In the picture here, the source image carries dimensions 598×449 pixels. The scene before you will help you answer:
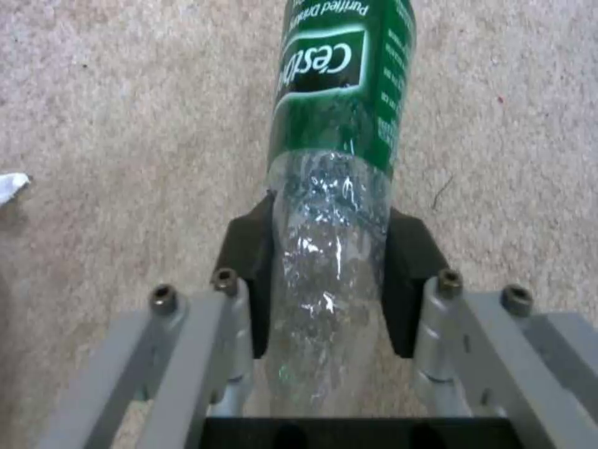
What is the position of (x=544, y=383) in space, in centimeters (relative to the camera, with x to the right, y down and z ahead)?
(4.7, 2.3, 5.7)

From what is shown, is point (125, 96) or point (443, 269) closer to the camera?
point (443, 269)

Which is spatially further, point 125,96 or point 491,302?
point 125,96

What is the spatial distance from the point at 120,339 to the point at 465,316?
0.084 meters

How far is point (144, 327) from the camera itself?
74 millimetres

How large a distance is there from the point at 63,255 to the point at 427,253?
0.166 meters

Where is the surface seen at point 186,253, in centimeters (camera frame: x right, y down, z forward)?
(-5.7, 1.1, 15.2)

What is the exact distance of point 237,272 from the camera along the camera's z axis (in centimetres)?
8.9

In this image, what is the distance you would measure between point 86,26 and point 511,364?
23.5 cm

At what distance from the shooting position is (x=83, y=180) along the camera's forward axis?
0.515 feet

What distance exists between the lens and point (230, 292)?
0.084 metres

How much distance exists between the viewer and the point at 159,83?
0.173 metres

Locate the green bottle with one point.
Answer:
(339, 124)

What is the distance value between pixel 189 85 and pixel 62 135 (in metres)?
0.070

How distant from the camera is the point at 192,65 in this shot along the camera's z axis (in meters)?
0.176

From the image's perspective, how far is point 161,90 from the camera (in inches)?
6.76

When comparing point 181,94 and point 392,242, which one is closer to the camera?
point 392,242

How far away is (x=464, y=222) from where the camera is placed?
0.159 meters
